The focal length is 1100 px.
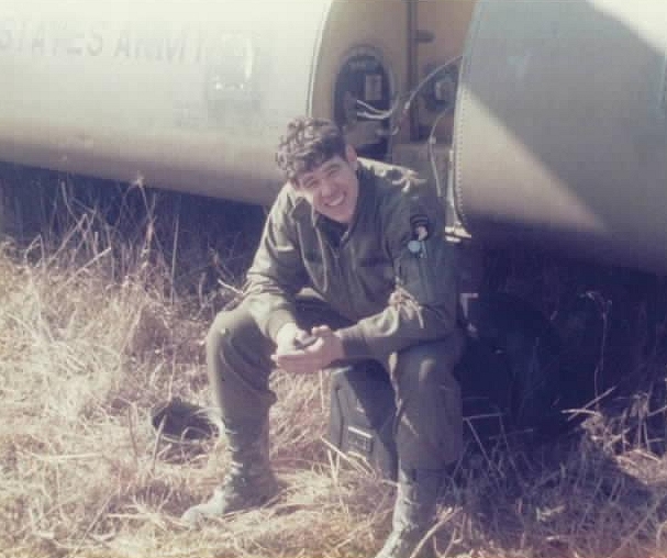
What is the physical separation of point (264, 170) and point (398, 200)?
45.0 inches

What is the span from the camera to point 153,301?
4.46m

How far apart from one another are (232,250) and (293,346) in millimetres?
2021

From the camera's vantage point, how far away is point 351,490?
10.8ft

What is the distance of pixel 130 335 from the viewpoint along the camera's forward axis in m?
4.20

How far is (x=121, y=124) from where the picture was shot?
4395 millimetres

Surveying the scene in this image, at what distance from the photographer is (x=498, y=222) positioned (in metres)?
3.60

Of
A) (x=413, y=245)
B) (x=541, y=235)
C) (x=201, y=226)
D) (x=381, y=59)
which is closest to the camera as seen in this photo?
(x=413, y=245)

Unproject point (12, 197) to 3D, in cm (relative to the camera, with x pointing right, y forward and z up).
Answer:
(-159, 544, 41)

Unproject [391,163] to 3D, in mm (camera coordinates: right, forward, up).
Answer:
(220, 4141, 438)

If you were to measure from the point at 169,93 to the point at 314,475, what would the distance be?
5.40 ft

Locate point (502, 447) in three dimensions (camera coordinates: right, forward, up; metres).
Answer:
(0.53, 3.46, -0.53)

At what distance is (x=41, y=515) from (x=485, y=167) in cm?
173

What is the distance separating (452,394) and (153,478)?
105 cm

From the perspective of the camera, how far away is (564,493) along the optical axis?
327cm

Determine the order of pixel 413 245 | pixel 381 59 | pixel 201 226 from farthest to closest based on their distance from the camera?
1. pixel 201 226
2. pixel 381 59
3. pixel 413 245

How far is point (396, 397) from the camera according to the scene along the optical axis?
3189 mm

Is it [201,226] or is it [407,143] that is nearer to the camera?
[407,143]

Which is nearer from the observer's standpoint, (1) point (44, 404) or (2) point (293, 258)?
(2) point (293, 258)

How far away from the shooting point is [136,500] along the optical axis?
331cm

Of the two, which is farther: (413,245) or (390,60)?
(390,60)

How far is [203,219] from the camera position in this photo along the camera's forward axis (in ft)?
16.7

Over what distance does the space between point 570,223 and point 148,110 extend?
1.77m
